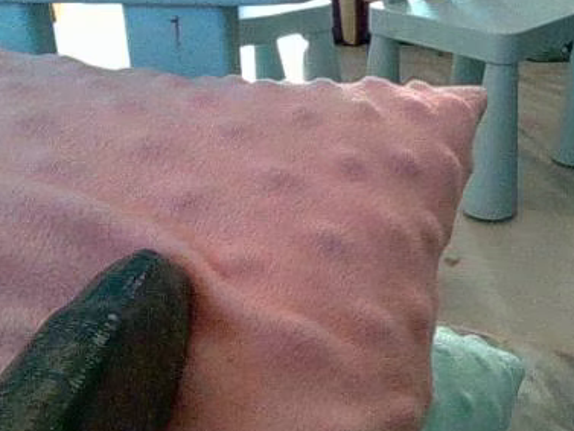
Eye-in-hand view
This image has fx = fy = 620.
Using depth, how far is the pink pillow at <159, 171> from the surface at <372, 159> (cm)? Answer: approx 5.3 cm
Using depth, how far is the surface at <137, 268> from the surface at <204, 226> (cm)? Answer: approx 3.9 cm
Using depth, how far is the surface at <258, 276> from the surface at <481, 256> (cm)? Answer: approx 83.6 cm
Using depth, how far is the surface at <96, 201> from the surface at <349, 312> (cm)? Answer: approx 5.4 cm
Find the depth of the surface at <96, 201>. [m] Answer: Roughly 0.126 m.
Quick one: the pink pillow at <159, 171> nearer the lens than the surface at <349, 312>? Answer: no
